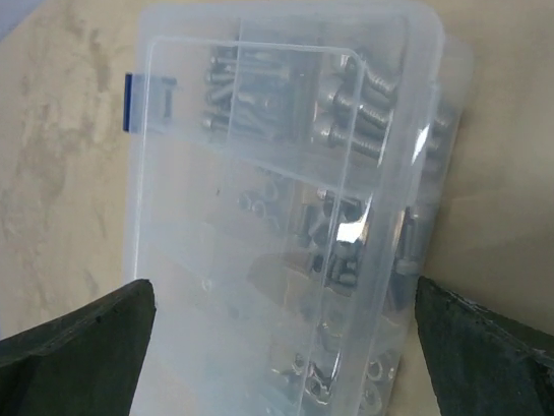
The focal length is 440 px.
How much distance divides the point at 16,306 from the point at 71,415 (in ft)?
1.765

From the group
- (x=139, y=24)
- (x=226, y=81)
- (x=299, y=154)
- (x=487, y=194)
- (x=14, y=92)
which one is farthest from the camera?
(x=14, y=92)

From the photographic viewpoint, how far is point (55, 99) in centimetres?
38.4

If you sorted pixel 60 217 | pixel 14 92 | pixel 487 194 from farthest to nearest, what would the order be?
pixel 14 92 > pixel 60 217 > pixel 487 194

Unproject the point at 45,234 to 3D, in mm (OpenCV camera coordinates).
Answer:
(-229, 26, 440)

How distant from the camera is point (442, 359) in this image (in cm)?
11.7

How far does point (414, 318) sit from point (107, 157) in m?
0.250

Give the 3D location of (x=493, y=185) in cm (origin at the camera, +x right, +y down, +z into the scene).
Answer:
(6.5, -0.7, 13.0)

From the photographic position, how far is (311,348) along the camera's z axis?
0.562 feet

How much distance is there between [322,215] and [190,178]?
0.283ft

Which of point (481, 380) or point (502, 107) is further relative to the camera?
point (502, 107)

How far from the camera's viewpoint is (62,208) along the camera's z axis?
0.397 m

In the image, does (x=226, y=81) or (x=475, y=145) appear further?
(x=226, y=81)

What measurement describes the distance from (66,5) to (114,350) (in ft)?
1.095

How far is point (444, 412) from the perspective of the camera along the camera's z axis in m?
0.116

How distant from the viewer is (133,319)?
0.128m

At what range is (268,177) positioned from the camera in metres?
0.180

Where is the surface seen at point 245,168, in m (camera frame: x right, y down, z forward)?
(-0.013, -0.017, 0.190)

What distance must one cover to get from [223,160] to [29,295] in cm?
41.1

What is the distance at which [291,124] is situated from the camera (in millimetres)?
167

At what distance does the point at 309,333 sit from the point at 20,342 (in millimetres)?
106

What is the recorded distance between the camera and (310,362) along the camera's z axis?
0.172 meters
